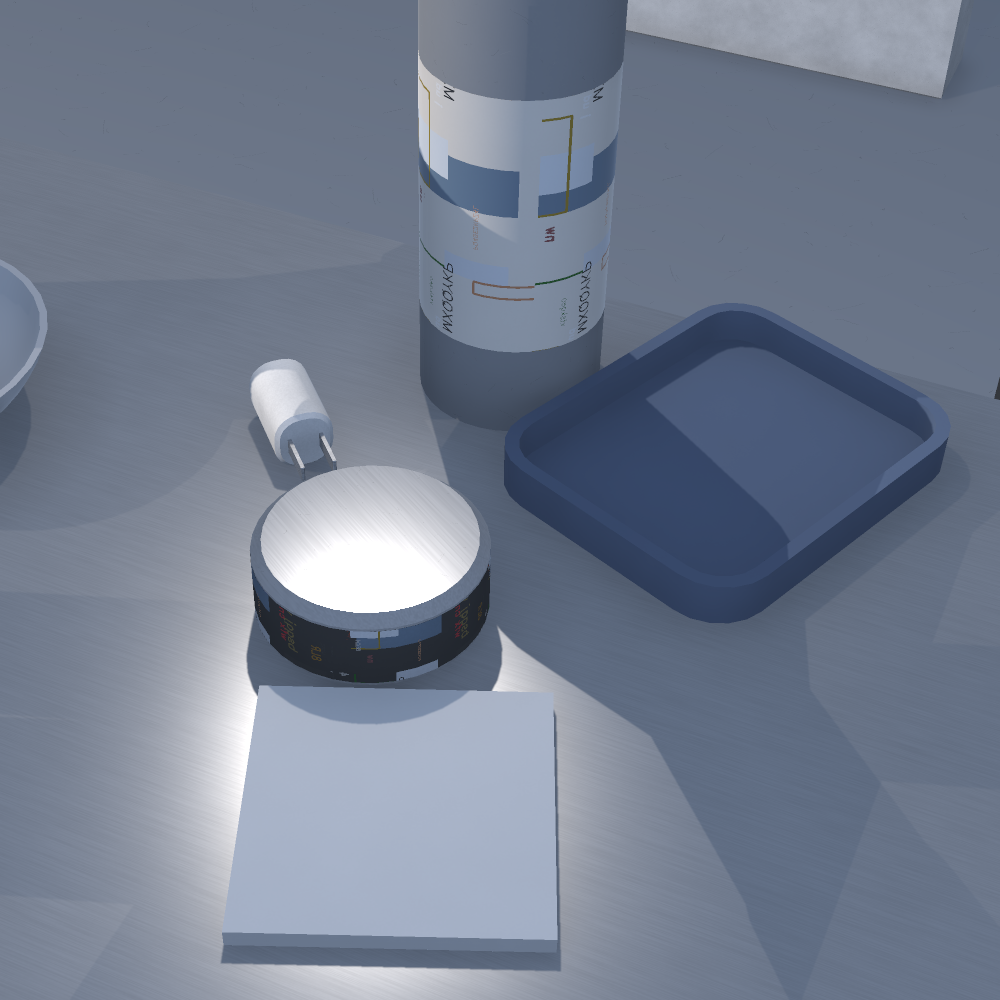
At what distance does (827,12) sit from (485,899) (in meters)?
2.09

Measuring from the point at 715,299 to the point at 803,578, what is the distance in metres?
1.43

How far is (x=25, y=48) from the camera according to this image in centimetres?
249.3

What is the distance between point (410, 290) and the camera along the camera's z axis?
80.5 cm

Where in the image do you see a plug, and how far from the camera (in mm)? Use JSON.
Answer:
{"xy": [292, 414], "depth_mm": 695}

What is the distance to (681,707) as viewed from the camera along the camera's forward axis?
0.62m

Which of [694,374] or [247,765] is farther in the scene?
[694,374]

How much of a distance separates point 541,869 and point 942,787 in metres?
0.14

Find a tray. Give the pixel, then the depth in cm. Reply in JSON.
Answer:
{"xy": [725, 459], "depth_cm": 71.6}

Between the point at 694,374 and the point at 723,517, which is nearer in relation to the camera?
the point at 723,517

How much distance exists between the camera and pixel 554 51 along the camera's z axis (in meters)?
0.62

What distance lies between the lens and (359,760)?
58.8cm

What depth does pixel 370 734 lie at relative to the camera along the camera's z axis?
0.60 m

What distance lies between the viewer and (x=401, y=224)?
2.17 m

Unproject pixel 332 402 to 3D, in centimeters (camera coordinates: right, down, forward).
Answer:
(-7.0, -4.0, 74.2)

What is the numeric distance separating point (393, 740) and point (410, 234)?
1.62 meters

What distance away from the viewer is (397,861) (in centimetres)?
55.8

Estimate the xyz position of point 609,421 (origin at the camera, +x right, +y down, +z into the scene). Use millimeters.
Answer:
(45, -32, 732)

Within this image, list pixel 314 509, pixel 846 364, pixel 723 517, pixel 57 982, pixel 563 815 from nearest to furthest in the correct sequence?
1. pixel 57 982
2. pixel 563 815
3. pixel 314 509
4. pixel 723 517
5. pixel 846 364
